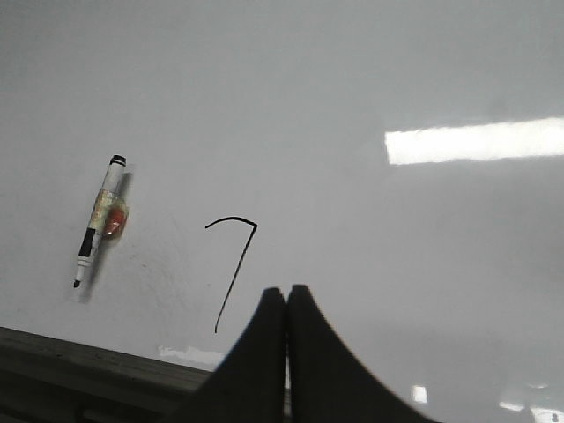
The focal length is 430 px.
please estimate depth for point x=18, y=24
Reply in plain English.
Judging by eye, point x=18, y=24 is 67.5 cm from the camera.
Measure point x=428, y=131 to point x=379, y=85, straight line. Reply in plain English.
From point x=428, y=131 to point x=379, y=85 it is 6.7 cm.
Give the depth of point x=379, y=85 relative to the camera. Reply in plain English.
The distance between the camera and point x=379, y=85 comes out to 39.0 cm.
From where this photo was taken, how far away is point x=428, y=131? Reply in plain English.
Along the camera's viewing axis, point x=428, y=131 is 35.7 cm out.
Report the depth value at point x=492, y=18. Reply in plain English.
From the lens, point x=492, y=18 is about 36.8 cm away.
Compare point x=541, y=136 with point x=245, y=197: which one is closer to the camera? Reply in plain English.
Of the two, point x=541, y=136 and point x=245, y=197, the one nearest the camera is point x=541, y=136.
